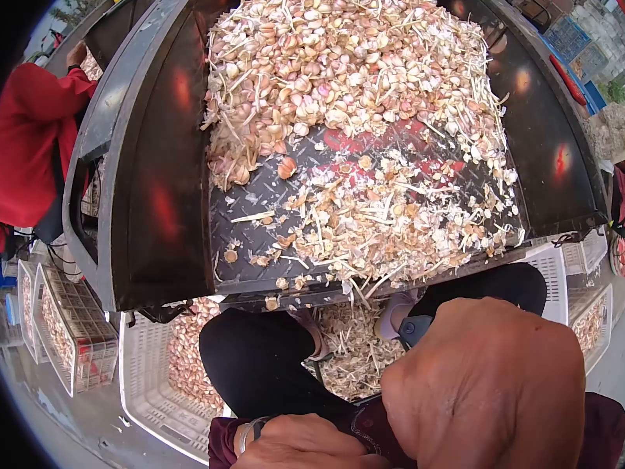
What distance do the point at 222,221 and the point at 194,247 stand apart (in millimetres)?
77

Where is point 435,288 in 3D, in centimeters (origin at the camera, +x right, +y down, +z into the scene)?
(31.0, 13.9, 54.5)

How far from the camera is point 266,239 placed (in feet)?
1.302

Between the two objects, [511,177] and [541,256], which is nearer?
[511,177]

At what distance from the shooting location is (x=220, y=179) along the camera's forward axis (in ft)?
1.298

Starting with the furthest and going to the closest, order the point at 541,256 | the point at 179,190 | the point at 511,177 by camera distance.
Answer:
the point at 541,256 → the point at 511,177 → the point at 179,190

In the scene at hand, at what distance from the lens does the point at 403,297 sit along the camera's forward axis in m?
0.644

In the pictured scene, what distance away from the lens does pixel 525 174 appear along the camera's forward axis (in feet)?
1.191

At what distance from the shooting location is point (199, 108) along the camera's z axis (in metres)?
0.369

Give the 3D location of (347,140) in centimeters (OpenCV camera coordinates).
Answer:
(6.3, -17.7, 42.5)

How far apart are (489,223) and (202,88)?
0.635 meters

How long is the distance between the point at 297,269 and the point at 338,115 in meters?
0.281

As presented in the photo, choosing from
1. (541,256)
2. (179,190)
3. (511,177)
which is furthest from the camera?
(541,256)

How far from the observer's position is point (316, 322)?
2.312 ft

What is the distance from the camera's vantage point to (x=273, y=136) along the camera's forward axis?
416mm

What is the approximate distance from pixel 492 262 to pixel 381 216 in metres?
0.262

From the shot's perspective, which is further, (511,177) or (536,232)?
(511,177)

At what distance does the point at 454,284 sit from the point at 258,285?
455 mm

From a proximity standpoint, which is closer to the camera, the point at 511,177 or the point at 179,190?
the point at 179,190

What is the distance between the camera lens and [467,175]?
415mm

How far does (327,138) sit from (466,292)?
0.485 metres

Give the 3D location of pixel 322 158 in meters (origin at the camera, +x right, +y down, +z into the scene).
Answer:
(0.017, -0.136, 0.420)

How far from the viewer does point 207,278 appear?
1.194ft
